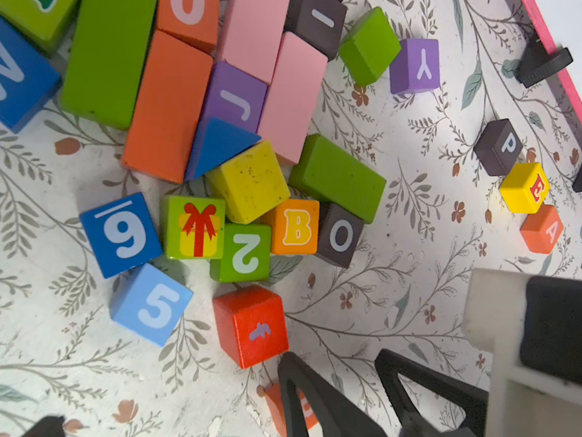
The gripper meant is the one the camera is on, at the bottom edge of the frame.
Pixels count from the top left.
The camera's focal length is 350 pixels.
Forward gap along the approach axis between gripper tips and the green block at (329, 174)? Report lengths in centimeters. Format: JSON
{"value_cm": 13.8}
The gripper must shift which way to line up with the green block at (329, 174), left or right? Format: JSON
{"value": "right"}
